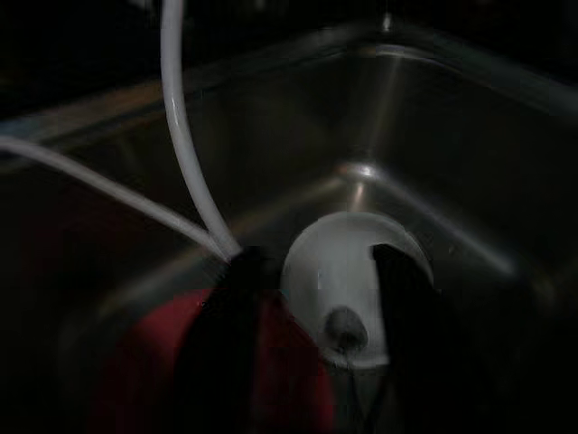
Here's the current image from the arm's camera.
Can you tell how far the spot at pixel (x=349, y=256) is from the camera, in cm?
39.0 centimeters.

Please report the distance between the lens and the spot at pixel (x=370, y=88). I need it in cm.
42.8 centimeters.

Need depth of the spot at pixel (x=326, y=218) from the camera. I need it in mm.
400 millimeters.

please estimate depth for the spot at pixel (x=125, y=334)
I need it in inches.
13.3 inches.

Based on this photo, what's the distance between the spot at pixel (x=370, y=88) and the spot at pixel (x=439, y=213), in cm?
17.5 centimeters.

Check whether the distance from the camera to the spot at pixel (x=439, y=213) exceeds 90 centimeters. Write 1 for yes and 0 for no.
0

